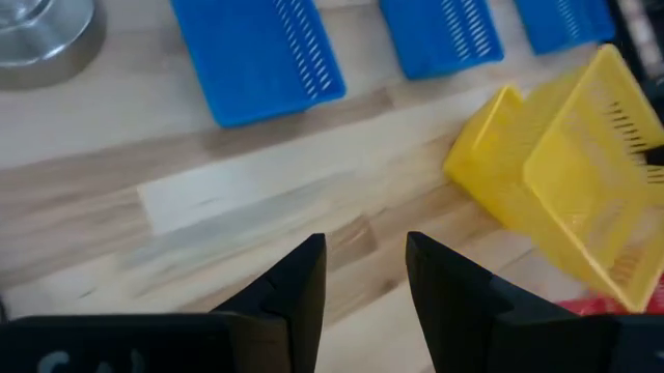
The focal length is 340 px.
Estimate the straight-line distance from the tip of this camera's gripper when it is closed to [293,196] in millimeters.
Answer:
208

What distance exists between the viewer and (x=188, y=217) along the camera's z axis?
27.3 cm

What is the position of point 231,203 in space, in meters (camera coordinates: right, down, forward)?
(-0.088, 0.012, 0.288)

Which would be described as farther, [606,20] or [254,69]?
[606,20]

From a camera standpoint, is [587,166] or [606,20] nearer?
[587,166]

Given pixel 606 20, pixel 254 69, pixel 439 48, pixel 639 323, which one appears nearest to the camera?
pixel 639 323

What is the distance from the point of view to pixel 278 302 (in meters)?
0.063

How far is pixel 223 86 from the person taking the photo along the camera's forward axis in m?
0.298

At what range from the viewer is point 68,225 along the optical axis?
0.240 m

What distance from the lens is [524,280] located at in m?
0.414

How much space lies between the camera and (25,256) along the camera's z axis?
8.96 inches

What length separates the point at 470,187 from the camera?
37.6cm

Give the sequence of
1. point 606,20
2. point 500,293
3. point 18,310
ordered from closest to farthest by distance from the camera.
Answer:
point 500,293 → point 18,310 → point 606,20

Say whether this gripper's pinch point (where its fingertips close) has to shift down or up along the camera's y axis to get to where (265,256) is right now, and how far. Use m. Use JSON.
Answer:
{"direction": "down", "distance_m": 0.039}

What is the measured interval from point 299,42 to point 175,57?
110 mm

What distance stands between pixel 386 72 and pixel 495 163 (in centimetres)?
15.4

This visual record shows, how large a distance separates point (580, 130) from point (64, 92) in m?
0.539

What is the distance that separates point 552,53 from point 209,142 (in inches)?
20.72

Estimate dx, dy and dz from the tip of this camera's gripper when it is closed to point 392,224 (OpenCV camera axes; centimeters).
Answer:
(5.0, 1.6, 24.0)

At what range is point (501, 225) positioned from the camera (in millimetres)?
412

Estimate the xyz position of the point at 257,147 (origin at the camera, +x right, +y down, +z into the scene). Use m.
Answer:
(-0.070, -0.038, 0.305)

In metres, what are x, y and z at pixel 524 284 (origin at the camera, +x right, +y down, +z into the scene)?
(0.235, 0.117, 0.413)

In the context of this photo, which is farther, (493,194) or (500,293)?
(493,194)

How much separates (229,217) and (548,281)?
40.5 cm

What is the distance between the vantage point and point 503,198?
1.128 ft

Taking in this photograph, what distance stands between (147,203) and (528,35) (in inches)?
21.64

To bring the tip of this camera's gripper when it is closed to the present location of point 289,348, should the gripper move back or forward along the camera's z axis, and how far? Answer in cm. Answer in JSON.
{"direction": "back", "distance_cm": 5.0}
